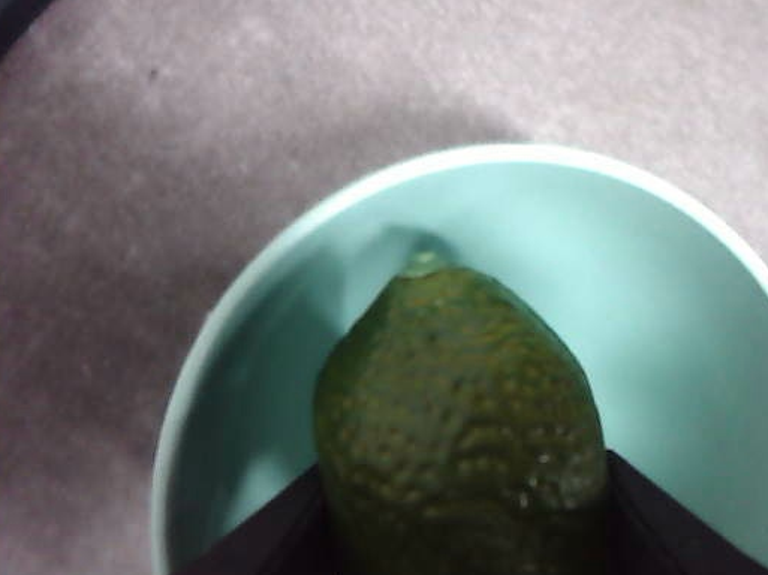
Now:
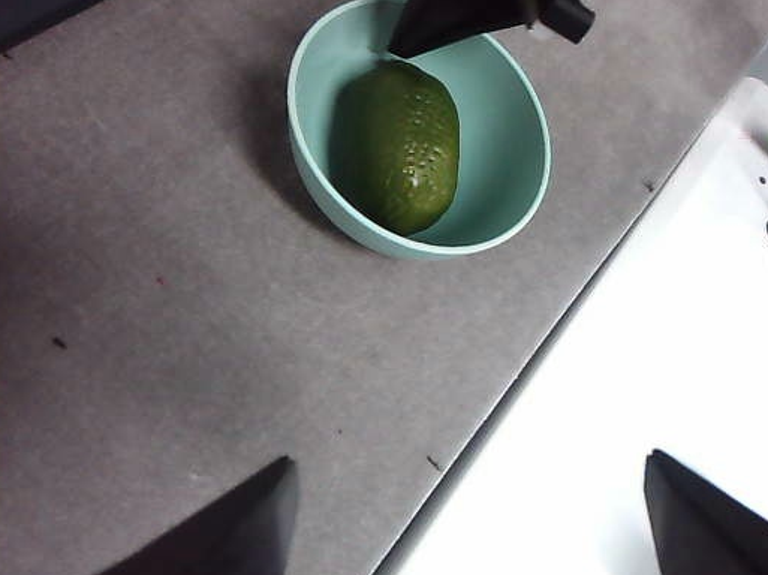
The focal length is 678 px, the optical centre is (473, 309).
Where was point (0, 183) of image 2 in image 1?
out of view
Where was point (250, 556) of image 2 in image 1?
on the gripper
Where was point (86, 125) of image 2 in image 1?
out of view
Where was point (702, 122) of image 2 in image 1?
out of view
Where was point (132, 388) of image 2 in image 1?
out of view
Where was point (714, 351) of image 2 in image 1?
out of view
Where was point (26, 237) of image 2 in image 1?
out of view
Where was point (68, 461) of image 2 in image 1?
out of view
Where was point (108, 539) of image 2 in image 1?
out of view
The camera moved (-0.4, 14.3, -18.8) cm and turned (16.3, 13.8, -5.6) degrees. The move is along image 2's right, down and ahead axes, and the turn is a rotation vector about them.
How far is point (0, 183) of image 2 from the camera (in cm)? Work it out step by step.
In image 1: out of view, so can't triangulate
Depth by eye: about 26.3 cm
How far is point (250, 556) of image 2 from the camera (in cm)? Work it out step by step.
In image 1: it moves with the camera, so can't triangulate
Depth by eye: about 10.0 cm
